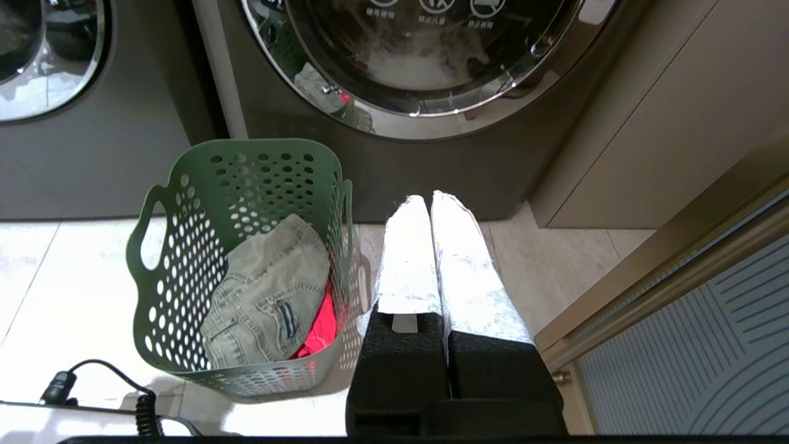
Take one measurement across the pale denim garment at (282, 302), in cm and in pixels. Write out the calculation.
True span ≈ 18.9 cm
Edges: (223, 279), (315, 315)
Span in pixels = √((315 - 223)² + (315 - 279)²) = 99 px
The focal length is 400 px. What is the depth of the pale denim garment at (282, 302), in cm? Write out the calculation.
Distance = focal length × true span / span in pixels = 400 × 18.9 / 99 = 76.4 cm
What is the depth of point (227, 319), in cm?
68.1
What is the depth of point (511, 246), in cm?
107.4
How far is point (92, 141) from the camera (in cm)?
74.0
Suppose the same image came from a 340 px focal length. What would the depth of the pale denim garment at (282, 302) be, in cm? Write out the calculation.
Distance = focal length × true span / span in pixels = 340 × 18.9 / 99 = 64.9 cm
